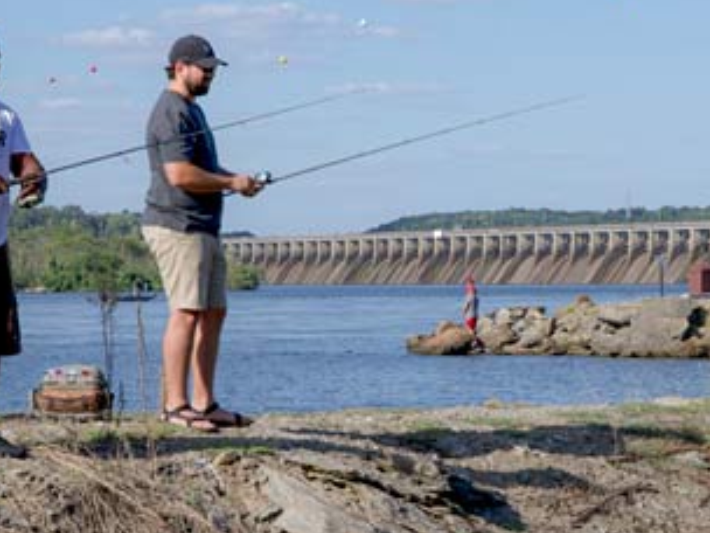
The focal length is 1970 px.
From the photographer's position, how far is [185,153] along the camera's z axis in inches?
392

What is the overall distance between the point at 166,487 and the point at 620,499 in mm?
2628

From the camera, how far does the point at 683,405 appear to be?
13080 millimetres

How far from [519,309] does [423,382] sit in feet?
57.6

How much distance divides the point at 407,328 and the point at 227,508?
68875mm

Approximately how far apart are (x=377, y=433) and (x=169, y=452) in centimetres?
181

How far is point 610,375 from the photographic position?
44.5 m

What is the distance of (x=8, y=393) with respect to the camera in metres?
35.8

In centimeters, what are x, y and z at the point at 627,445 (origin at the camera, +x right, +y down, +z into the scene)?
(153, 101, 1105)

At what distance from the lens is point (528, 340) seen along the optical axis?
56.3 m

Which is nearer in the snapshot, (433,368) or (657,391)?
(657,391)

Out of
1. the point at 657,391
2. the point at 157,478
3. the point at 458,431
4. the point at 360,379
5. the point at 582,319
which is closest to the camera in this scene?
the point at 157,478

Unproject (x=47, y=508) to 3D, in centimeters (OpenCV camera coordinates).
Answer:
(-126, 99, 810)

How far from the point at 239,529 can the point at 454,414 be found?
140 inches

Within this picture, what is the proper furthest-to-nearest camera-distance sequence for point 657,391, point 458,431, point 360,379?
1. point 360,379
2. point 657,391
3. point 458,431

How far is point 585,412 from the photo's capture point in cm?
1230

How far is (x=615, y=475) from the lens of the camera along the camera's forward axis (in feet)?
34.0

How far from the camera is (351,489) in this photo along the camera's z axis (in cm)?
896

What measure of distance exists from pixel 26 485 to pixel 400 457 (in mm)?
2088

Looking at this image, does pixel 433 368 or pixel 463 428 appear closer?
pixel 463 428

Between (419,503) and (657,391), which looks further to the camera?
(657,391)

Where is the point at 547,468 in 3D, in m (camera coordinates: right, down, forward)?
(1.01, 1.06, 10.29)

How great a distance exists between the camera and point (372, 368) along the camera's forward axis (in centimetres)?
4778
